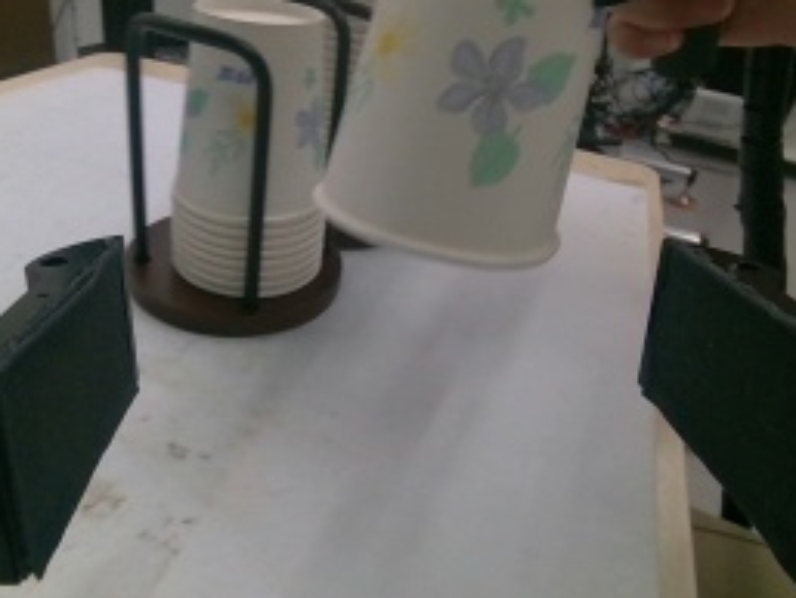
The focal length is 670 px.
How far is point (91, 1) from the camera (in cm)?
220.4
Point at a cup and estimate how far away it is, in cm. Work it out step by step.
Position in the image: (453, 150)
Edges: (362, 50), (583, 97)
Size in pixels = √((583 − 362)² + (97 − 50)²) = 226 px
True size ≈ 5.6 cm
Depth = focal length × true size ÷ size in pixels = 670 × 5.6 ÷ 226 = 16.6 cm
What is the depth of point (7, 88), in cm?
56.9
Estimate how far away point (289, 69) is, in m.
0.265
